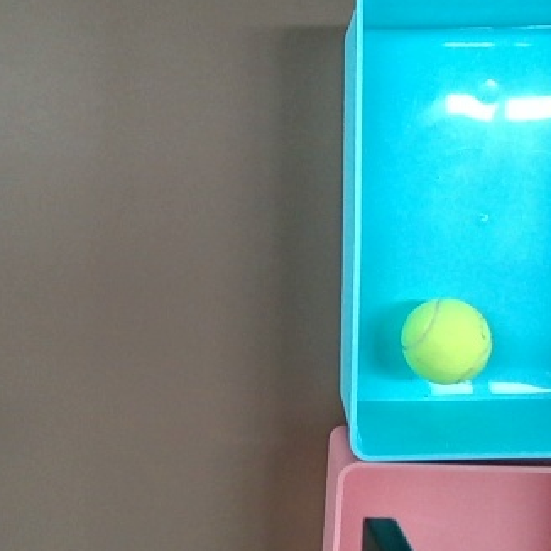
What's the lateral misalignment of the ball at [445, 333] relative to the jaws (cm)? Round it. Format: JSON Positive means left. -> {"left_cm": -18}
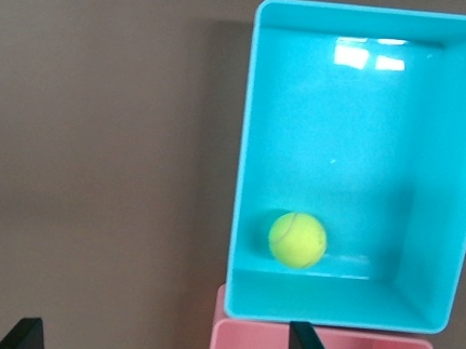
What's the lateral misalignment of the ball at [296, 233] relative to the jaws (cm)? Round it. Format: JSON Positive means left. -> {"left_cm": -13}
